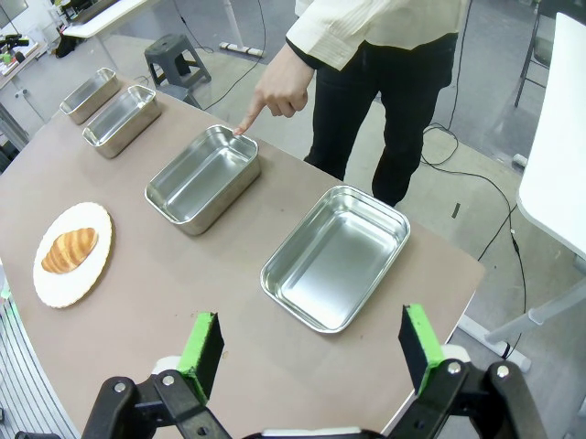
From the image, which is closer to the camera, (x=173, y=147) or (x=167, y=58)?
(x=173, y=147)

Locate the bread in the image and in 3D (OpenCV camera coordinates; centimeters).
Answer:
(70, 250), at (-40.1, 4.3, 50.2)

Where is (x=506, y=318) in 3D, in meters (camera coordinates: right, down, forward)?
(0.891, 0.387, 1.145)

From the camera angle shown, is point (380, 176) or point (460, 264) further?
point (380, 176)

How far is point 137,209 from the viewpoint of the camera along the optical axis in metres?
0.56

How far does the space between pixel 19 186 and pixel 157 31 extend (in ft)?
10.34

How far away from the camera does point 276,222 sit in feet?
1.65

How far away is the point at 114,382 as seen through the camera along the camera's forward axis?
87 mm

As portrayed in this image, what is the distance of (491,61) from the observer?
196.3 centimetres

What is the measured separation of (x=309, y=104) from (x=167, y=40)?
43.41 inches

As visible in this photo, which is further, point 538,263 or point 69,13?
point 69,13

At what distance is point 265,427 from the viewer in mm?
357

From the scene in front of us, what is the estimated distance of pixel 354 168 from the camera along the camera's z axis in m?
1.66

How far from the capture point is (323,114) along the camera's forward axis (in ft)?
3.29

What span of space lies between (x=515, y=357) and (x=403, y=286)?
103.3cm

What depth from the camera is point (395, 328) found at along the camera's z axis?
1.302ft

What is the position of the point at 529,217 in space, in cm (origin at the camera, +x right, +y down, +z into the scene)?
(38.6, -1.5, 44.5)

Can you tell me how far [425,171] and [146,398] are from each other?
5.499 ft

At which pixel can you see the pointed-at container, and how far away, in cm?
(201,178), 57.0 cm
